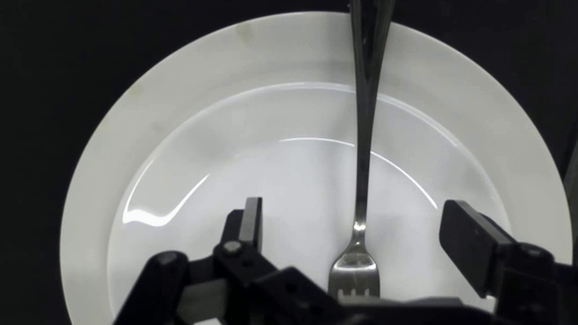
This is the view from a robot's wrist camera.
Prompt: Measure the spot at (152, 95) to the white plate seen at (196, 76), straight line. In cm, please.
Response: approx. 2.3 centimetres

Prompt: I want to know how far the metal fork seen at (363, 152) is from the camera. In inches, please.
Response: approx. 7.2 inches

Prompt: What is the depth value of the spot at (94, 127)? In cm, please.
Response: approx. 20.5 centimetres

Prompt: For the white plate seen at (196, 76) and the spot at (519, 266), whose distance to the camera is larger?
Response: the white plate seen at (196, 76)

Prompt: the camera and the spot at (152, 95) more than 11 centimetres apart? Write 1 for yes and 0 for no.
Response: 1

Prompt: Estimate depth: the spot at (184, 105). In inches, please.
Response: approx. 7.3 inches

